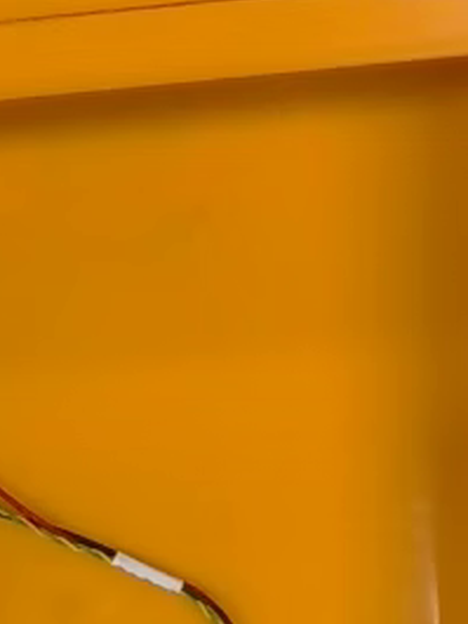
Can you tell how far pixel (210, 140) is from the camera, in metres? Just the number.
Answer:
0.262
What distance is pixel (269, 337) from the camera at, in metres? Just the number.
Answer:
0.280
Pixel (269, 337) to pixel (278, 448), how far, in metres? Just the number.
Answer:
0.036
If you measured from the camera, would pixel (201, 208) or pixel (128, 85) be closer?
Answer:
pixel (128, 85)
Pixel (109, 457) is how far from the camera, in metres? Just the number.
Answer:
0.287
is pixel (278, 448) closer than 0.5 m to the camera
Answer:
yep
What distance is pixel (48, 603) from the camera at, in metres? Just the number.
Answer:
0.300
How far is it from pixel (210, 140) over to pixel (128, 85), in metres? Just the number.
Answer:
0.070
